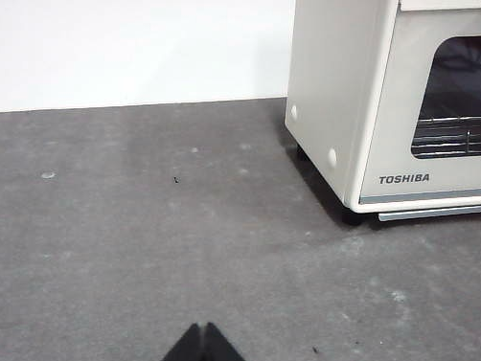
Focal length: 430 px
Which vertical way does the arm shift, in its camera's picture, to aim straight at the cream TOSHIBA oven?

up

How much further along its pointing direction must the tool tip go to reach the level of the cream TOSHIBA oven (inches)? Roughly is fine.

9 inches

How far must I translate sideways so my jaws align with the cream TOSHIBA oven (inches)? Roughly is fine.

5 inches right

